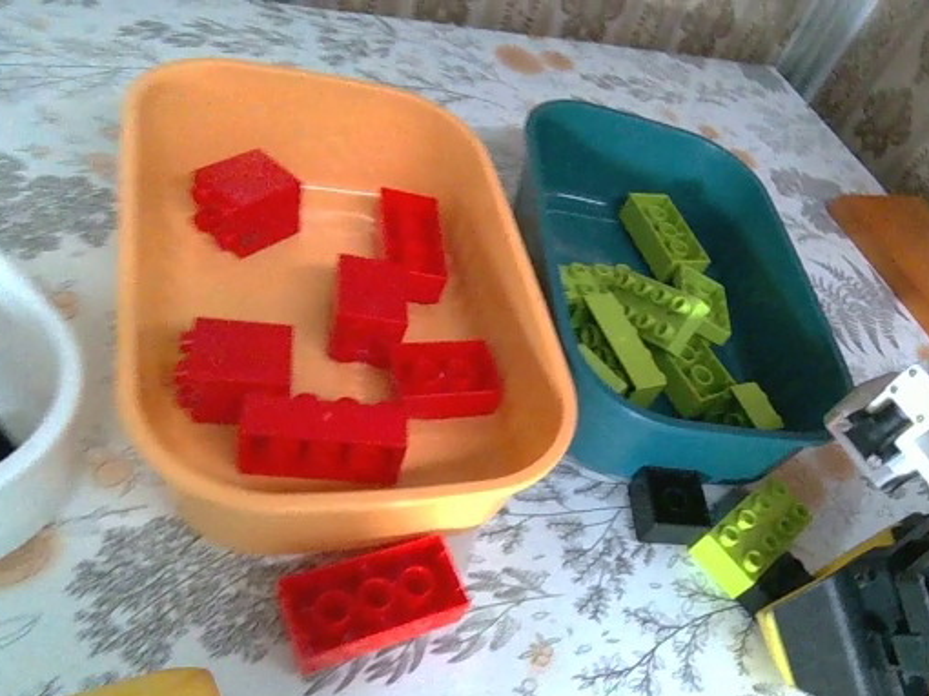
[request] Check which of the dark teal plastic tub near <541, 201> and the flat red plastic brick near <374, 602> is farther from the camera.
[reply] The dark teal plastic tub.
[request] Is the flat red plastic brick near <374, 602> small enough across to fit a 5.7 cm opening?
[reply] Yes.
